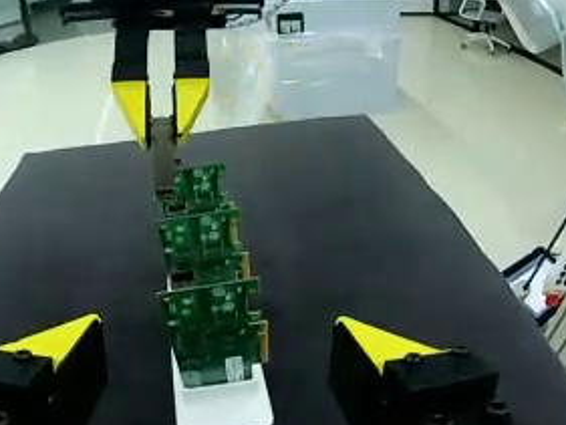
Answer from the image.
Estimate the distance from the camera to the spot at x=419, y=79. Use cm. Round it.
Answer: 350 cm
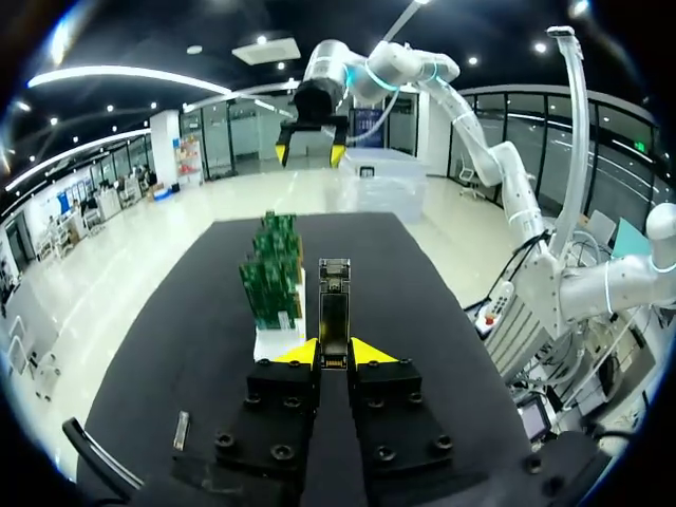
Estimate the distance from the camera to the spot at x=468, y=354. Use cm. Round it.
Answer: 29 cm
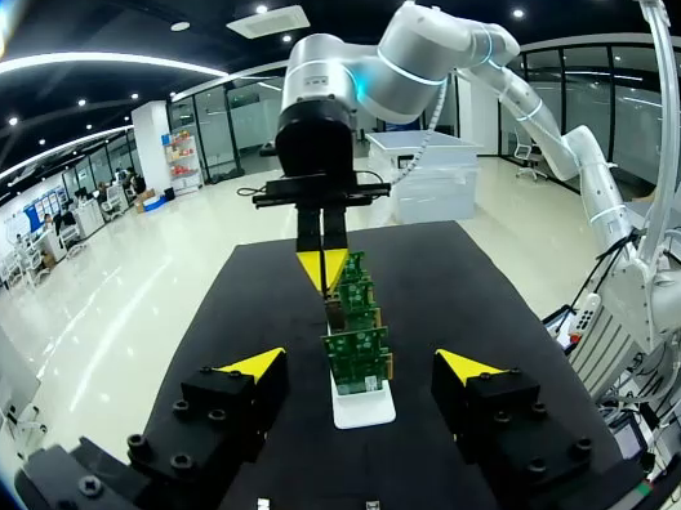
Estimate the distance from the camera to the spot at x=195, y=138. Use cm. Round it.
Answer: 515 cm
